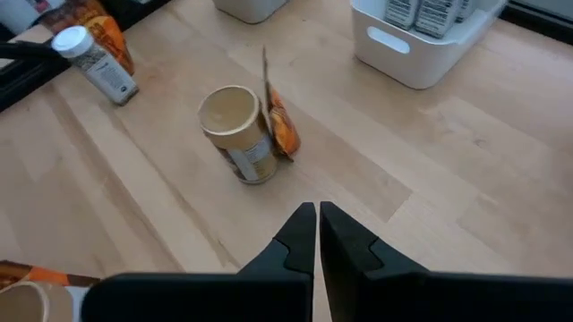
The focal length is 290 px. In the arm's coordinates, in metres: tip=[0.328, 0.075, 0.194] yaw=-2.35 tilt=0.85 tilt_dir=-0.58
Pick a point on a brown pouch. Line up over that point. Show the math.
Brown pouch: pixel (279, 125)
Spot straight below the gripper: (343, 272)
Error right in the image ≈ -0.049 m
Error up in the image ≈ 0.135 m
Image right, in the arm's axes = (cos(yaw), sin(yaw)) = (cos(-2.35), sin(-2.35)) = (-0.703, -0.711)
Image up, in the arm's axes = (-sin(yaw), cos(yaw)) = (0.711, -0.703)
Move = error right * image right + error up * image up = -0.049 * (-0.703, -0.711) + 0.135 * (0.711, -0.703) = (0.130, -0.060) m
Goal = tip + move = (0.328, 0.075) + (0.130, -0.060) = (0.458, 0.015) m
Distance to move = sqrt(0.130^2 + (-0.060)^2) = 0.143 m
Lined up before moving (within 0.02 m)? 0.143 >= 0.02, so no
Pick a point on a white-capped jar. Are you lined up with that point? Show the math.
White-capped jar: pixel (94, 62)
Spot straight below the gripper: (343, 272)
Error right in the image ≈ -0.298 m
Error up in the image ≈ 0.256 m
Image right, in the arm's axes = (cos(yaw), sin(yaw)) = (cos(-2.35), sin(-2.35)) = (-0.703, -0.711)
Image up, in the arm's axes = (-sin(yaw), cos(yaw)) = (0.711, -0.703)
Move = error right * image right + error up * image up = -0.298 * (-0.703, -0.711) + 0.256 * (0.711, -0.703) = (0.392, 0.032) m
Goal = tip + move = (0.328, 0.075) + (0.392, 0.032) = (0.720, 0.107) m
Distance to move = sqrt(0.392^2 + 0.032^2) = 0.393 m
Lined up (within 0.02 m)? 0.393 >= 0.02, so no
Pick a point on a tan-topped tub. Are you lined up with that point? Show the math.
Tan-topped tub: pixel (239, 130)
Spot straight below the gripper: (343, 272)
Error right in the image ≈ -0.075 m
Error up in the image ≈ 0.106 m
Image right, in the arm's axes = (cos(yaw), sin(yaw)) = (cos(-2.35), sin(-2.35)) = (-0.703, -0.711)
Image up, in the arm's axes = (-sin(yaw), cos(yaw)) = (0.711, -0.703)
Move = error right * image right + error up * image up = -0.075 * (-0.703, -0.711) + 0.106 * (0.711, -0.703) = (0.128, -0.021) m
Goal = tip + move = (0.328, 0.075) + (0.128, -0.021) = (0.456, 0.054) m
Distance to move = sqrt(0.128^2 + (-0.021)^2) = 0.130 m
Lined up (within 0.02 m)? 0.130 >= 0.02, so no
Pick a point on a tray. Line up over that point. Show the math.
Tray: pixel (421, 49)
Spot straight below the gripper: (343, 272)
Error right in the image ≈ 0.107 m
Error up in the image ≈ 0.222 m
Image right, in the arm's axes = (cos(yaw), sin(yaw)) = (cos(-2.35), sin(-2.35)) = (-0.703, -0.711)
Image up, in the arm's axes = (-sin(yaw), cos(yaw)) = (0.711, -0.703)
Move = error right * image right + error up * image up = 0.107 * (-0.703, -0.711) + 0.222 * (0.711, -0.703) = (0.083, -0.232) m
Goal = tip + move = (0.328, 0.075) + (0.083, -0.232) = (0.411, -0.157) m
Distance to move = sqrt(0.083^2 + (-0.232)^2) = 0.246 m
Lined up before moving (within 0.02 m)? 0.246 >= 0.02, so no
